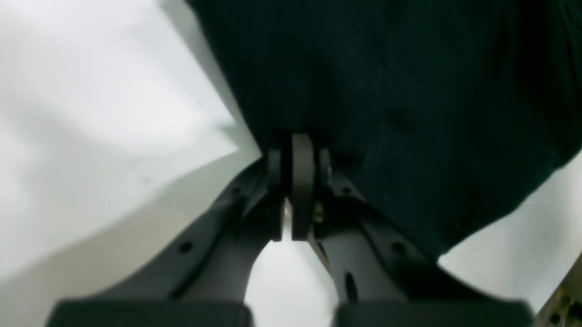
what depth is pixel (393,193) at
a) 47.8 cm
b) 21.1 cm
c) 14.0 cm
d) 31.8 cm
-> c
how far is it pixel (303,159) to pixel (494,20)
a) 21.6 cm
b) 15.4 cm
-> b
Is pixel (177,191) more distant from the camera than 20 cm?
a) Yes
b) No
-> b
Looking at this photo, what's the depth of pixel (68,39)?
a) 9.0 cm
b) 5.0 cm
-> a
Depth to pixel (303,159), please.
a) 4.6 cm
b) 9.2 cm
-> b
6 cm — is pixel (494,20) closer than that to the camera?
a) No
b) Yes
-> a
